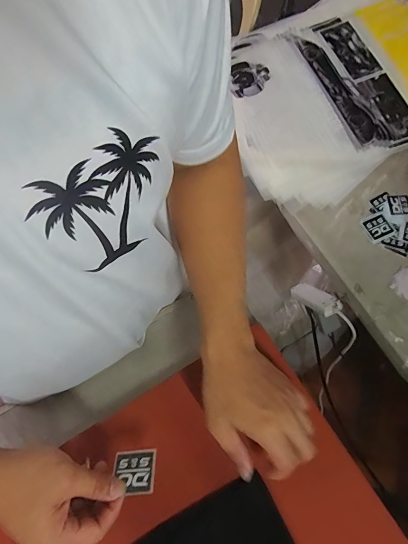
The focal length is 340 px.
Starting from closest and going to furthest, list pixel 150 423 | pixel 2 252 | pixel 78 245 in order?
pixel 2 252, pixel 78 245, pixel 150 423

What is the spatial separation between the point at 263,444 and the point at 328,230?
407 mm

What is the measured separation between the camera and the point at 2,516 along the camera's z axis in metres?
0.277

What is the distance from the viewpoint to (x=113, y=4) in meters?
0.158

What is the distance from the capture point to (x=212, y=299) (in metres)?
0.352

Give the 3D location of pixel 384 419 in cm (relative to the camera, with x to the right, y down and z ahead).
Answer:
(69.2, 56.8, 131.8)

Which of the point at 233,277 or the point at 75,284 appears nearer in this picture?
the point at 75,284

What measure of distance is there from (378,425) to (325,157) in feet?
3.779

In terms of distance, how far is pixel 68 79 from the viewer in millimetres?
153

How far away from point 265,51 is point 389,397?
1254mm

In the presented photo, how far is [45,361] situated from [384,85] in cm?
78.2

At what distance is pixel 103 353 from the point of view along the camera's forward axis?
1.158 ft

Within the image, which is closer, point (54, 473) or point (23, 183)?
point (23, 183)

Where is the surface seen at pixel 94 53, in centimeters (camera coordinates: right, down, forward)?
(-5.0, -10.1, 15.8)

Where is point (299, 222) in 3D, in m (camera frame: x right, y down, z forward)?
(0.172, -0.090, 0.620)

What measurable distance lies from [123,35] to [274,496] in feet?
1.367

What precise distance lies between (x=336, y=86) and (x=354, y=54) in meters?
0.095

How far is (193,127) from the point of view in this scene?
271 mm

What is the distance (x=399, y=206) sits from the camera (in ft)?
2.028

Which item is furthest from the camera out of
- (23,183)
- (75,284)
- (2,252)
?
(75,284)

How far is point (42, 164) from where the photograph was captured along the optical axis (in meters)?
0.165

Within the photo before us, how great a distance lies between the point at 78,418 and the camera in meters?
0.416

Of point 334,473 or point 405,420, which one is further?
point 405,420
